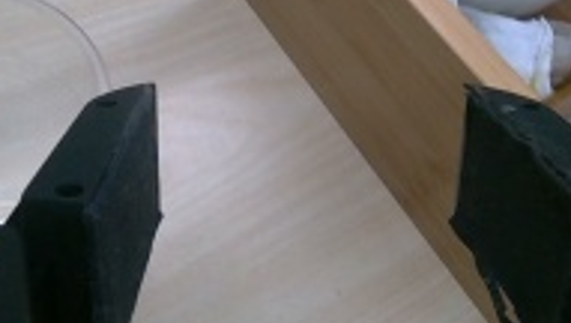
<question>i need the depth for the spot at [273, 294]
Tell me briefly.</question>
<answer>Roughly 22.2cm from the viewpoint.</answer>
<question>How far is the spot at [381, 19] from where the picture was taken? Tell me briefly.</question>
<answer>About 21.1cm.</answer>
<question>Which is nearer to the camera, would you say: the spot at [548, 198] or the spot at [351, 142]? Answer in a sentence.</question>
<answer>The spot at [548, 198] is closer to the camera.</answer>
